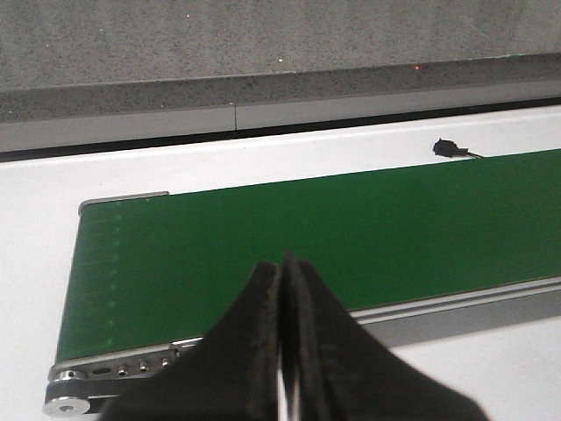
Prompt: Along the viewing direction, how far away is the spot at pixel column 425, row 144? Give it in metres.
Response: Approximately 0.586 metres

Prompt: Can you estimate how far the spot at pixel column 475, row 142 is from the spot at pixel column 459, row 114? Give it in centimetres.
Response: Approximately 7.0 centimetres

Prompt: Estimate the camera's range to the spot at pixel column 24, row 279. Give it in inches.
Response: Approximately 16.2 inches

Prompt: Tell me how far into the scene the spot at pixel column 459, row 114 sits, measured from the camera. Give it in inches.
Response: Approximately 25.3 inches

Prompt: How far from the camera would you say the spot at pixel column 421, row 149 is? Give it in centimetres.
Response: Approximately 57.8 centimetres

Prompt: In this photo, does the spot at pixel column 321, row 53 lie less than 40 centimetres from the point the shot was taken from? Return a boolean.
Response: False

